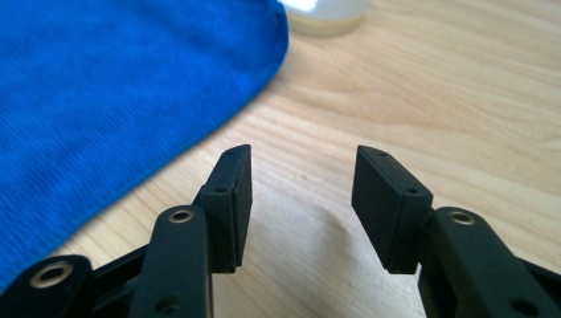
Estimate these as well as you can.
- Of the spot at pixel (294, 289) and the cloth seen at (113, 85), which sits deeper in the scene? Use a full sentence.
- Between the spot at pixel (294, 289) and the cloth seen at (113, 85), the one lying at greater depth is the cloth seen at (113, 85).
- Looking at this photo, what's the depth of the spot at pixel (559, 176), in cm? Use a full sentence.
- From where the picture was taken, the spot at pixel (559, 176) is about 13.9 cm away.
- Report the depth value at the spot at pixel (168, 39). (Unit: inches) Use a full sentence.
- The distance between the lens and the spot at pixel (168, 39) is 6.9 in.
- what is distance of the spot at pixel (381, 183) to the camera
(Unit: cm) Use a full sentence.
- The camera sees the spot at pixel (381, 183) at a depth of 8.1 cm.
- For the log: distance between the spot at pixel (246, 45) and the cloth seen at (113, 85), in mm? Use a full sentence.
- Taking depth into account, the spot at pixel (246, 45) and the cloth seen at (113, 85) are 77 mm apart.
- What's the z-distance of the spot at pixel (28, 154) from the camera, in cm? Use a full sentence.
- The spot at pixel (28, 154) has a depth from the camera of 12.7 cm.
